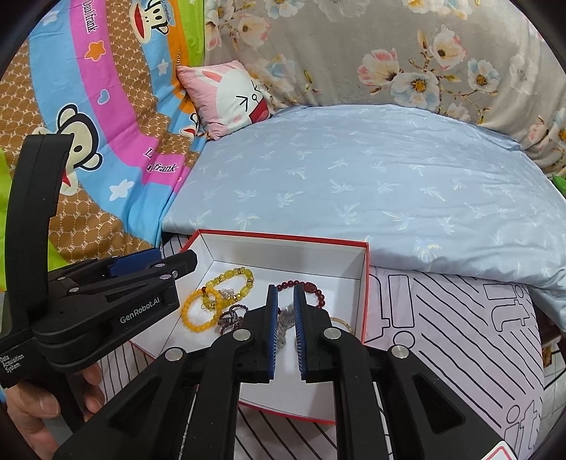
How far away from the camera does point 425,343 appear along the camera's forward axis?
185mm

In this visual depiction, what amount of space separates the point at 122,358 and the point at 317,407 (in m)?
0.264

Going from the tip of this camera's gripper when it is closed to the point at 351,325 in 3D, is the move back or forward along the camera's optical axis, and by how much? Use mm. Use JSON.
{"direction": "forward", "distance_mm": 95}

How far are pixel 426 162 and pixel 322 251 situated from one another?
38.8 centimetres

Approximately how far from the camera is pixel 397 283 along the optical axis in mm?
251

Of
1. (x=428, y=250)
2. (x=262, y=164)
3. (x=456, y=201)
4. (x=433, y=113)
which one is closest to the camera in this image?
(x=428, y=250)

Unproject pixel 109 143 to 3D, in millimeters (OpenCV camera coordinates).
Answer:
(-432, -234, 374)

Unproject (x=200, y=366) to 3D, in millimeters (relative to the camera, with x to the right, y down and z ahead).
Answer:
(-30, 46, 65)

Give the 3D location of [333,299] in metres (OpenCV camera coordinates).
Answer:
(0.060, 0.075, 0.255)

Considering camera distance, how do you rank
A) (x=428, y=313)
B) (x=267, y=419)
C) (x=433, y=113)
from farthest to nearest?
(x=433, y=113) > (x=428, y=313) > (x=267, y=419)

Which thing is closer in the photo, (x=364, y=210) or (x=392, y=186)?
(x=364, y=210)

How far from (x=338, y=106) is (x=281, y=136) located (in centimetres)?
40.3

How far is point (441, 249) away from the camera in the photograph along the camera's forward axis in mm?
233

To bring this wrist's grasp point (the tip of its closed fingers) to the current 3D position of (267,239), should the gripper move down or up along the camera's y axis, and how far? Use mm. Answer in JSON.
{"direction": "up", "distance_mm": 35}

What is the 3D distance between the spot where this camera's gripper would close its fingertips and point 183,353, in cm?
7.4

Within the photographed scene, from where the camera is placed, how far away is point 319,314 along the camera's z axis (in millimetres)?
96

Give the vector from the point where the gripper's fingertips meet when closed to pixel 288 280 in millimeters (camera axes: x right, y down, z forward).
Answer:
(4, 19, 157)

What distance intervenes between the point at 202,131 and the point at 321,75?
1.804 feet

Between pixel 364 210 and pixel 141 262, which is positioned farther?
pixel 364 210

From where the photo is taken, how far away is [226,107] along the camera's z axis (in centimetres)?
69.8

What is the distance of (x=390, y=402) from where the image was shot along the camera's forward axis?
0.050m

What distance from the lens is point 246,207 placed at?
36.4 centimetres

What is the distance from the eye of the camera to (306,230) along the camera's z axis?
0.305 metres

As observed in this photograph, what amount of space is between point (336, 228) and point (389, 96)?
0.814m

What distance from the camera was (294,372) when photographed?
19.6 cm

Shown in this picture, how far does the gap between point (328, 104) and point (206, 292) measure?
0.933m

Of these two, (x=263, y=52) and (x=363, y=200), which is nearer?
(x=363, y=200)
